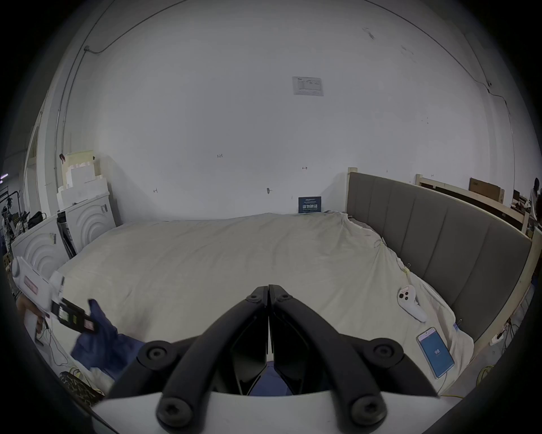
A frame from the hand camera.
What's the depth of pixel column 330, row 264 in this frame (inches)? 21.9
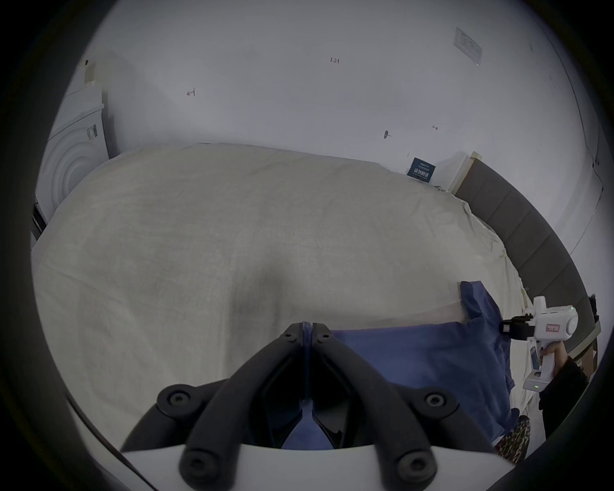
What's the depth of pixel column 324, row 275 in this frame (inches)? 12.0
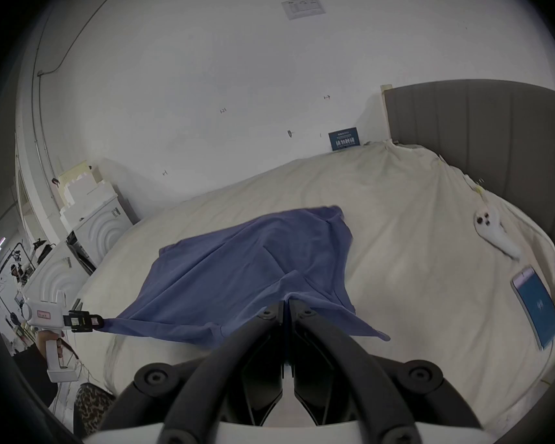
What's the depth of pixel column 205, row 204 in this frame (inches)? 36.9
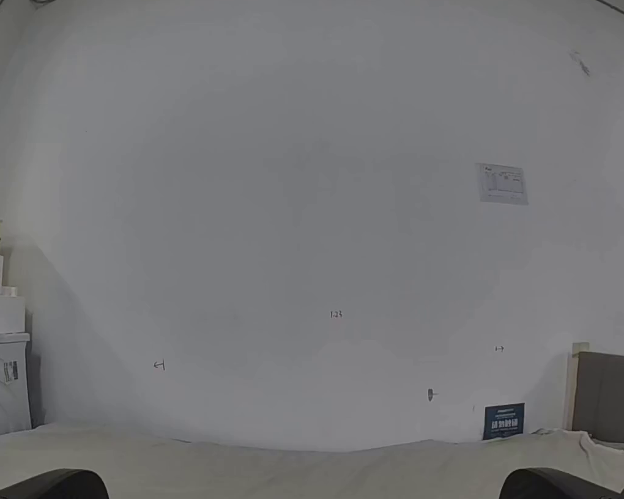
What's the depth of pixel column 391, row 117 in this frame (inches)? 51.5
